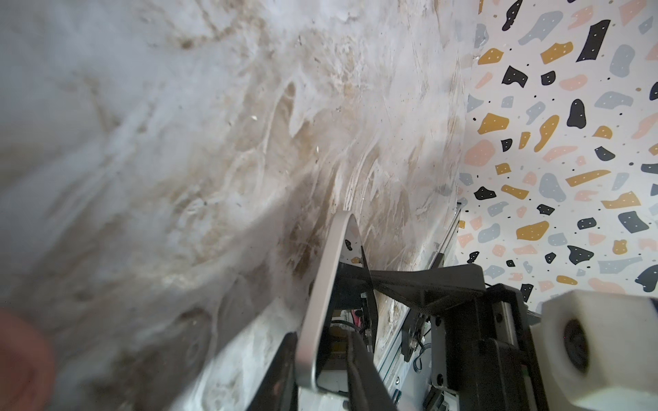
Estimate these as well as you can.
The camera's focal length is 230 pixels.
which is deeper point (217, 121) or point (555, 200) Point (555, 200).
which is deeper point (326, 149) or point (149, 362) Point (326, 149).
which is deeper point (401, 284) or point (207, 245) Point (401, 284).
